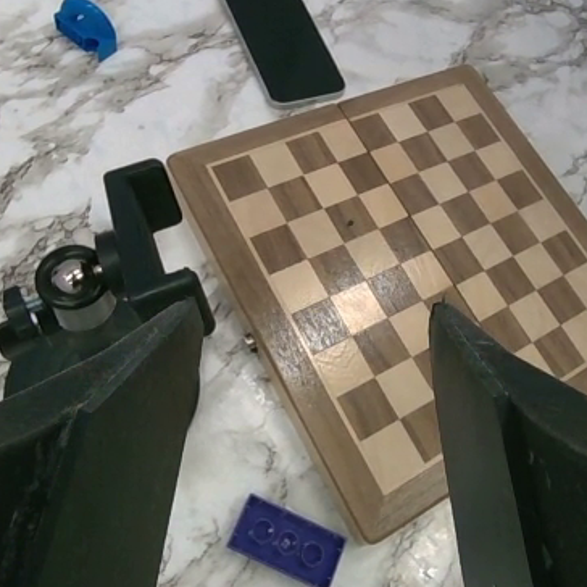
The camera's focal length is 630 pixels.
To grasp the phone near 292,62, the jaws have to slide left.
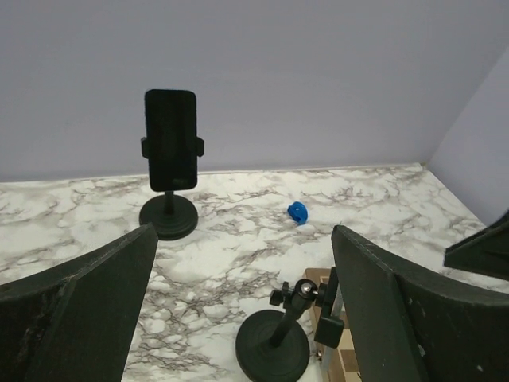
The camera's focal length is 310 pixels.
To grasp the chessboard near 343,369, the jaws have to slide right.
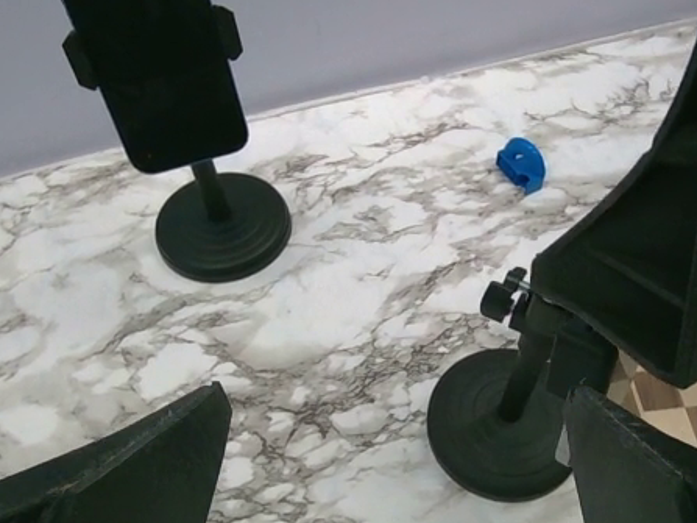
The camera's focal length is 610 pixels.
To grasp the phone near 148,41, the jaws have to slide left.
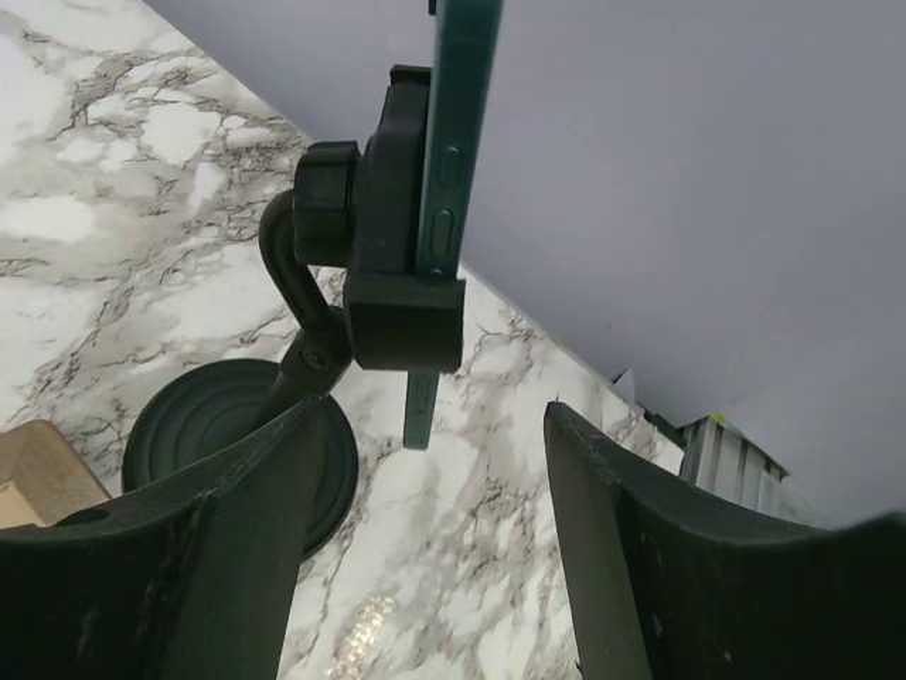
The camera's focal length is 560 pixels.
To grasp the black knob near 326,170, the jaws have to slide left.
